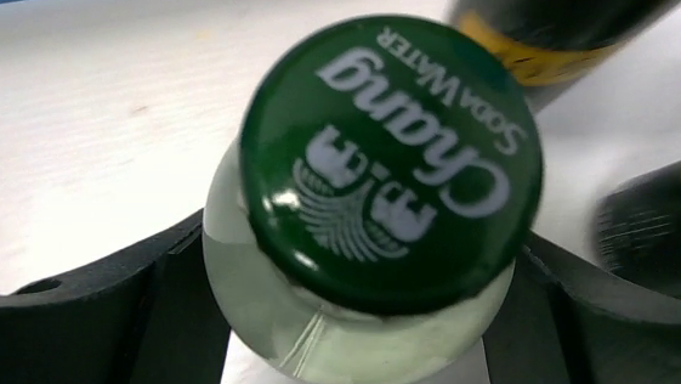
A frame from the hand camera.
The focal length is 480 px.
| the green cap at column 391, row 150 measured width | 2 in |
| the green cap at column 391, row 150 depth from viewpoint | 3 in |
